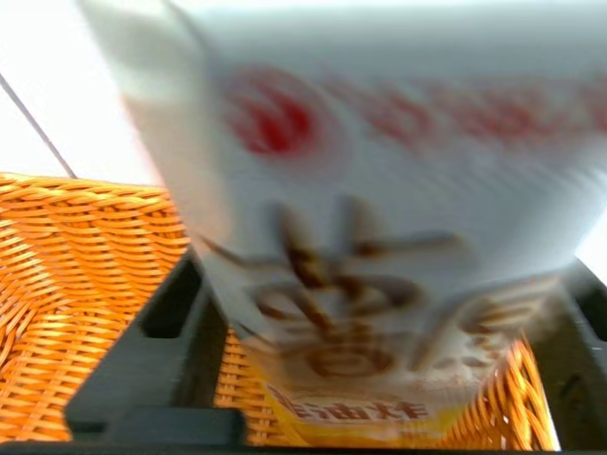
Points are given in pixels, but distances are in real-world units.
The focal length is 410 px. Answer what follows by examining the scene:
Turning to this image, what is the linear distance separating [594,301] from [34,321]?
0.28m

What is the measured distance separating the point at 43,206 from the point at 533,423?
236 millimetres

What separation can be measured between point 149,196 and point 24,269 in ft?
0.32

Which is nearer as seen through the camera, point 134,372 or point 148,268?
point 134,372

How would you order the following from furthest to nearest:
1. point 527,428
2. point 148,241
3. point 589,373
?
point 148,241, point 527,428, point 589,373

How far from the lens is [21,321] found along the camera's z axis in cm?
25.0

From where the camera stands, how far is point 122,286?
247 millimetres

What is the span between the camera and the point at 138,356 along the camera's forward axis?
73 mm

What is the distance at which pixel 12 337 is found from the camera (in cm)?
24.4

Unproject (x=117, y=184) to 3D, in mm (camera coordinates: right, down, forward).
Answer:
(-91, -21, 210)

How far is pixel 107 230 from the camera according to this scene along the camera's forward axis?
0.719 feet

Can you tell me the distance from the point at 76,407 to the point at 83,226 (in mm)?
176

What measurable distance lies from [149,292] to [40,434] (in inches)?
3.38

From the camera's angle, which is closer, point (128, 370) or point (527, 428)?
point (128, 370)

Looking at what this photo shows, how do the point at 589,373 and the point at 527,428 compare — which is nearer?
the point at 589,373

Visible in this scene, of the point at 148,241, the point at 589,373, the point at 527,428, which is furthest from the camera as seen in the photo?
the point at 148,241

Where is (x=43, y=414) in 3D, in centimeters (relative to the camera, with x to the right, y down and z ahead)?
(-13.6, 9.8, 22.4)

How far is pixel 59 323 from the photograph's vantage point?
0.831 feet

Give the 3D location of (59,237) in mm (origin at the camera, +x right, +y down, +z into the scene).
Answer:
(-129, 5, 228)

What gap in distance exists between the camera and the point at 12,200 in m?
0.21

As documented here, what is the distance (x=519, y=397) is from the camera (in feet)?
0.46

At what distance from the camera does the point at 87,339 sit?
9.74 inches

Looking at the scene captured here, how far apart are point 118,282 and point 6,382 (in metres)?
0.08
